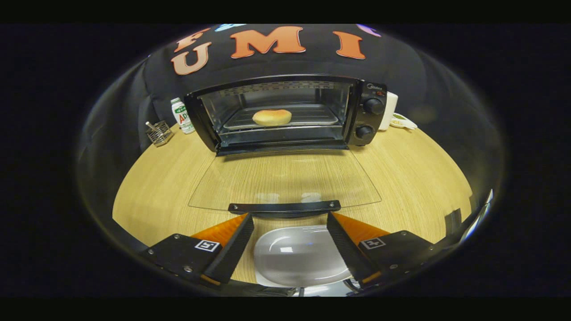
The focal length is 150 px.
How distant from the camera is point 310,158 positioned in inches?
11.33

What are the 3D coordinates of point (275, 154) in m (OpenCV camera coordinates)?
(-0.031, -0.030, 0.308)

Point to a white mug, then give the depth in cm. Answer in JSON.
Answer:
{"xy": [389, 109], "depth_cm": 30.7}

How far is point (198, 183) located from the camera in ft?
0.827

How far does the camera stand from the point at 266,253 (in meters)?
0.148

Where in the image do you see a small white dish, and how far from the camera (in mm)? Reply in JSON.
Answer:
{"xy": [403, 121], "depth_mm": 412}

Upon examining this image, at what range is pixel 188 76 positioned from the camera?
21.06 inches

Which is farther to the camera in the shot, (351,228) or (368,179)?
(368,179)

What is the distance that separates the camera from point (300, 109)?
352 millimetres

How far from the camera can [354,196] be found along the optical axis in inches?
8.30

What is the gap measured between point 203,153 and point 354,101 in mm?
369

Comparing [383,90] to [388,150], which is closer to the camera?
[383,90]

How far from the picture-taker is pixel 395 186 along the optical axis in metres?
0.216

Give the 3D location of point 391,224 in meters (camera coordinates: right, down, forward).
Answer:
(0.154, 0.100, 0.163)

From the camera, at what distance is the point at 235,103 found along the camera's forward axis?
0.351 meters

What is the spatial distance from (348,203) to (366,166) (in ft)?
0.345

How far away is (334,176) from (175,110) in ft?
1.967

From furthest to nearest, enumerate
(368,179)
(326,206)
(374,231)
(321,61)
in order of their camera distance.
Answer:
(321,61)
(368,179)
(326,206)
(374,231)

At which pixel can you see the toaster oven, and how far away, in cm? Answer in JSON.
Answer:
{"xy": [285, 113], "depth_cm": 24.9}

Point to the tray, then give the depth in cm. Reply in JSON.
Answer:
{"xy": [312, 119], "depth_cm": 28.1}

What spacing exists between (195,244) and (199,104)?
0.843 feet
